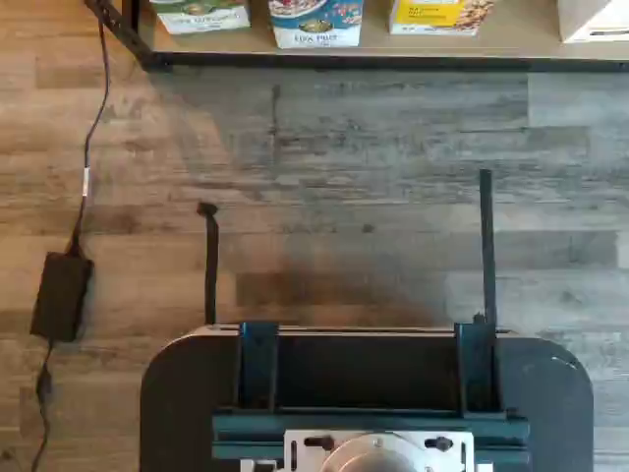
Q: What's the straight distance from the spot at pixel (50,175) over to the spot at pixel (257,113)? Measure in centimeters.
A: 36.3 centimeters.
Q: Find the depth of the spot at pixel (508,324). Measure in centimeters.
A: 98.3 centimeters.
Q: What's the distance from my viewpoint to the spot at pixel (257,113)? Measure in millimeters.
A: 998 millimeters.
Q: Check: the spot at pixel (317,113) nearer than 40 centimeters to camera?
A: No.
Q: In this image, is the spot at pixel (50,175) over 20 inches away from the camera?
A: Yes.
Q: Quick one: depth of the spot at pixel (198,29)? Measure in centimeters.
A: 90.0 centimeters.
